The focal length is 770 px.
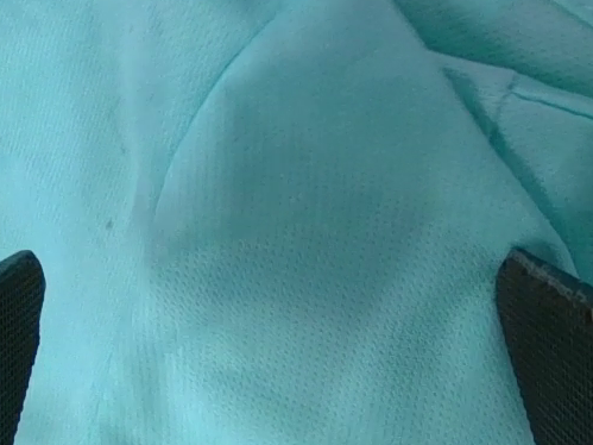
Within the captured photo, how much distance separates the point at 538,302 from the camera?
126 millimetres

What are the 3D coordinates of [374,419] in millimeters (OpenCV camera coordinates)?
(16, 41, 164)

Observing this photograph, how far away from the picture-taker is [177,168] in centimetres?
16.4

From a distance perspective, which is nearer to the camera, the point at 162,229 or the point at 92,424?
the point at 162,229

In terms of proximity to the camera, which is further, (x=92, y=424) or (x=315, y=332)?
(x=92, y=424)

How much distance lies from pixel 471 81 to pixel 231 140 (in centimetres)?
4.9

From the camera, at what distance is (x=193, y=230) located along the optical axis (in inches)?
6.52

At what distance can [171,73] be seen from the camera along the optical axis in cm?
16.1

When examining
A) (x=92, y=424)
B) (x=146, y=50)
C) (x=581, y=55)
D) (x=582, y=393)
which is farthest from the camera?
(x=92, y=424)

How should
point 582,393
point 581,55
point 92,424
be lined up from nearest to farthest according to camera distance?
point 582,393 → point 581,55 → point 92,424

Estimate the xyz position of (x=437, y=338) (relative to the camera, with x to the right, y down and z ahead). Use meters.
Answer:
(0.028, 0.023, 0.156)

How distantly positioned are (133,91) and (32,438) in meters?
0.110

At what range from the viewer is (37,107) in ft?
0.602

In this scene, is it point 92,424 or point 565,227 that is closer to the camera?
point 565,227

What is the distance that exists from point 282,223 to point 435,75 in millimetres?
44

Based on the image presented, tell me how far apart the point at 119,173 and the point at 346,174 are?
5.7 cm

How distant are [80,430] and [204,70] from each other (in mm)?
108

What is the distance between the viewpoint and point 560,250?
0.468 feet

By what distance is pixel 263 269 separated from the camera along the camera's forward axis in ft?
0.539

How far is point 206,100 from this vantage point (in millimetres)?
158

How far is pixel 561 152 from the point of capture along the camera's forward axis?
139 mm

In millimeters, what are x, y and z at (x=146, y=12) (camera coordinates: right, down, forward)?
(-32, -45, 160)

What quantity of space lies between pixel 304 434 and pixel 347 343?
25 millimetres
